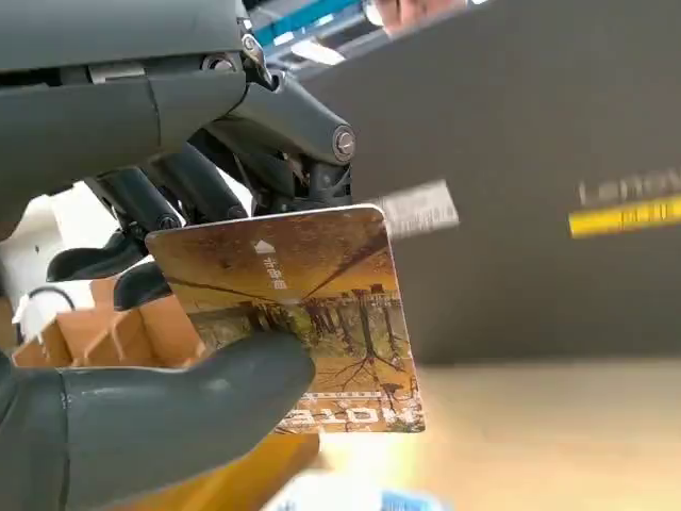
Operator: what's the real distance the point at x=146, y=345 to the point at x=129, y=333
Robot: 0.016 metres
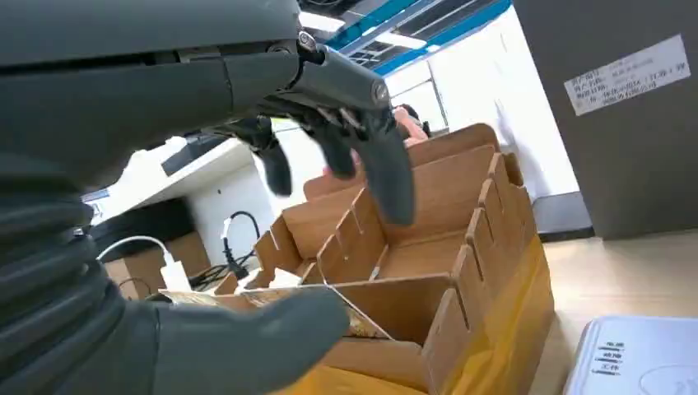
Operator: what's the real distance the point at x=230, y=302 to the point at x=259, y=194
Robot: 0.556 metres
